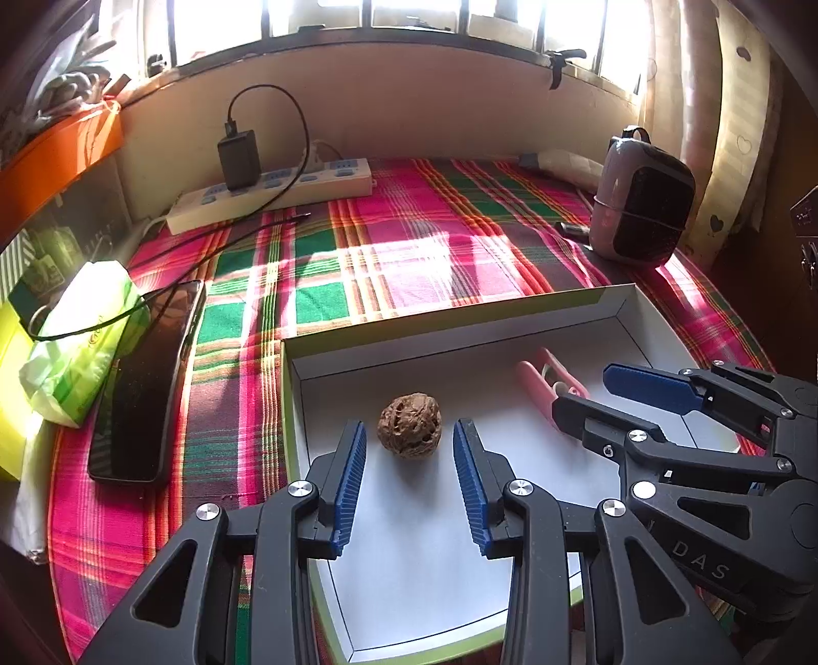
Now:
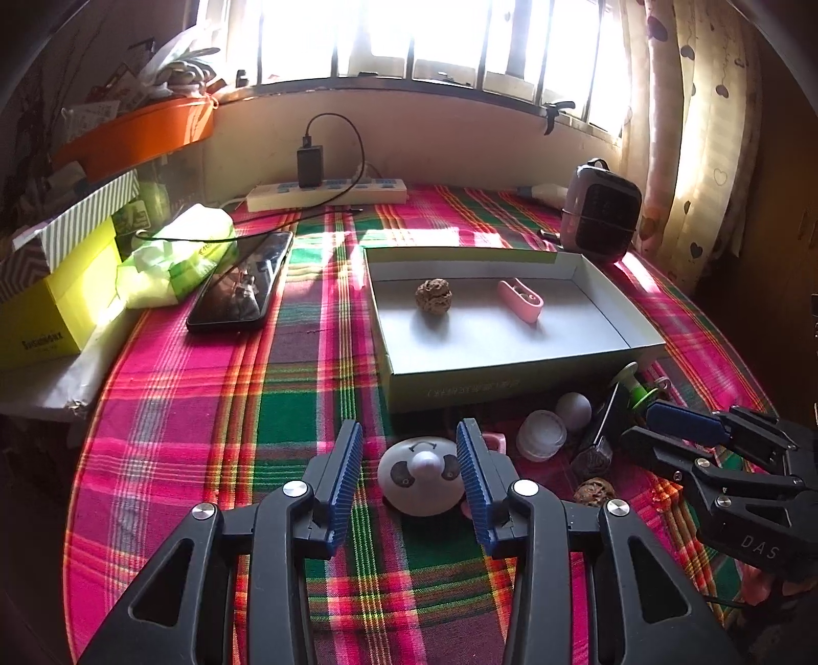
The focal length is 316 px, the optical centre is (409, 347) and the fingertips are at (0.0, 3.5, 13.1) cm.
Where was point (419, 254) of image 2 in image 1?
[382, 331]
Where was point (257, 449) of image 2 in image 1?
out of view
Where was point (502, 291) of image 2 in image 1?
[525, 380]
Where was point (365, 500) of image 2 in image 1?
out of view
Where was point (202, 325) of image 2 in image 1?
[102, 479]
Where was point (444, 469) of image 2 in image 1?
out of view
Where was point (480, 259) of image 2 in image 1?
[487, 319]
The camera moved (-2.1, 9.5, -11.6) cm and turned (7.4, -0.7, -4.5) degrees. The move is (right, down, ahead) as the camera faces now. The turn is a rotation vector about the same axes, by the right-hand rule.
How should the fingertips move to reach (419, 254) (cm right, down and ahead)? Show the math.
In image 1: (382, 331)
Lens distortion: small
Without the rotation = (382, 331) rotated by (-7.4, 0.7, 4.5) degrees = (386, 370)
Parallax in y = 370 - 254 = 116 px
Pixels from centre = 370 - 347 = 23 px
Depth = (focal length * move down - pixels from centre * move ahead) / parallax = (316 * 9.5 - 23 * (-11.6)) / 116 = (3002 - (-266.8)) / 116 = 3268.8 / 116 = 28.2 cm
Right of the camera: about 1.0 cm
Down from the camera: about -8.6 cm
Offset = (right, down, depth) - fingertips = (1.0, -8.6, 28.2) - (0.0, 3.5, 13.1) = (1.0, -12.1, 15.1) cm
If I closed now, would that point be between the fingertips? no
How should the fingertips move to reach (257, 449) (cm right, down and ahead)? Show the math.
In image 1: out of view, so can't triangulate
Depth by eye: about 16.0 cm
Right of the camera: about -8.7 cm
Down from the camera: about 5.8 cm
Offset = (right, down, depth) - fingertips = (-8.7, 5.8, 16.0) - (0.0, 3.5, 13.1) = (-8.7, 2.3, 2.9) cm
If I closed now, would that point be between the fingertips? no
